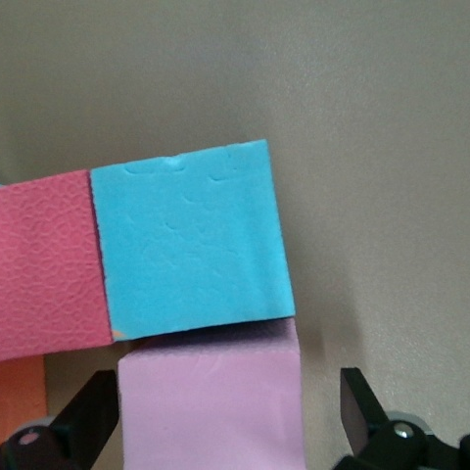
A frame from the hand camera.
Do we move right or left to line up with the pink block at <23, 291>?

left

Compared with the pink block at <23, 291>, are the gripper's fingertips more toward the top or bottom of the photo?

bottom

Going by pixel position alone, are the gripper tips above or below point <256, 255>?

below

